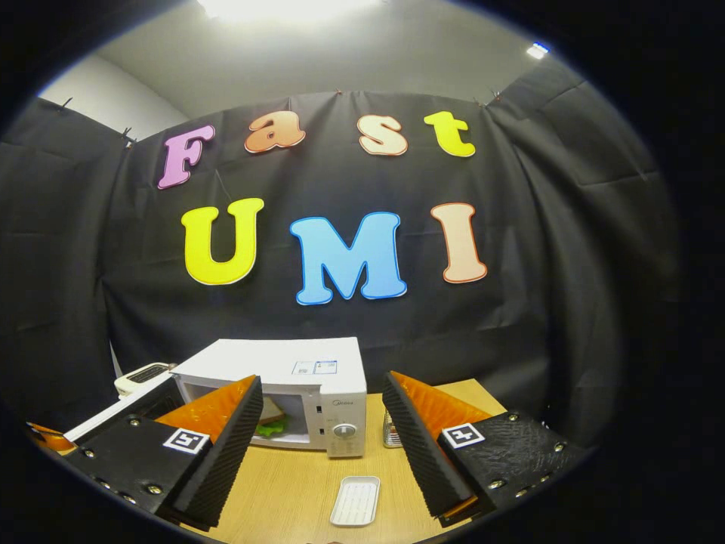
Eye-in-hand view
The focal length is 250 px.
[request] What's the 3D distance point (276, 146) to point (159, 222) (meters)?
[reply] 0.530 metres
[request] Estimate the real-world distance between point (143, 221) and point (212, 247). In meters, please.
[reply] 0.361 metres
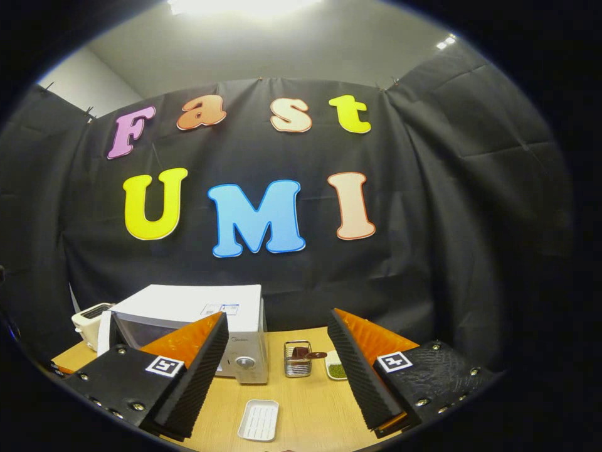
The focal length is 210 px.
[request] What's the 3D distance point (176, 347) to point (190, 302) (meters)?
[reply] 0.450 metres
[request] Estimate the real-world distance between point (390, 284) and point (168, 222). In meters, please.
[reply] 0.923 metres
